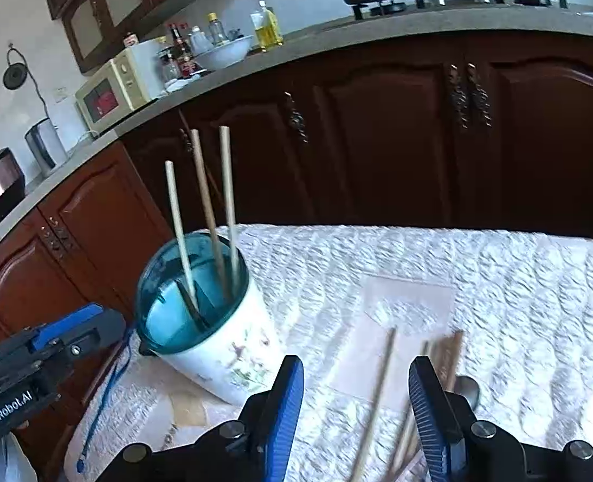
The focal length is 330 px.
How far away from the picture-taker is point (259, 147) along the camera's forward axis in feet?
3.073

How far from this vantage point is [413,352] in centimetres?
28.6

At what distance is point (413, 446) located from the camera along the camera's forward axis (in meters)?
0.216

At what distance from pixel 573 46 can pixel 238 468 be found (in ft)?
2.562

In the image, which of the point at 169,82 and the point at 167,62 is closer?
the point at 169,82

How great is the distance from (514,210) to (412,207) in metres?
0.270

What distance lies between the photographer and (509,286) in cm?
26.7

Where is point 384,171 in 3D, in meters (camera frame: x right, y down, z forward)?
(0.218, -0.181, 0.815)

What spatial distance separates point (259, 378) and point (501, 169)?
0.693 meters

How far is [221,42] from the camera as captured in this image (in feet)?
3.766

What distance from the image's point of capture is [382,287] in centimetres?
34.1

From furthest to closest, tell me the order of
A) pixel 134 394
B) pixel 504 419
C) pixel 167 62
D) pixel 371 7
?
1. pixel 167 62
2. pixel 371 7
3. pixel 134 394
4. pixel 504 419

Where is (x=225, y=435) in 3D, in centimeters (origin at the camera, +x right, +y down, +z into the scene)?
(-2.0, 4.8, 7.4)

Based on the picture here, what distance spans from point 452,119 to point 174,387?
72.3 cm

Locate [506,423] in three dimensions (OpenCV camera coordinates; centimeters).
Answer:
(16.3, 14.3, 19.6)

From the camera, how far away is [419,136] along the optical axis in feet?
2.339

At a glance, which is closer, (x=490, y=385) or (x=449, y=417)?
(x=449, y=417)

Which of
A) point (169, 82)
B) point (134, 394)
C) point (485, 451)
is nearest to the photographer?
point (485, 451)

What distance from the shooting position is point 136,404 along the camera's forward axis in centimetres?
35.8

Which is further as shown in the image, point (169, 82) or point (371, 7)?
point (169, 82)

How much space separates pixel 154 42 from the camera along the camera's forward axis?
118.6 centimetres

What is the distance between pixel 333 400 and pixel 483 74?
2.181 feet

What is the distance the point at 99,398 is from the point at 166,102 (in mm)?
869
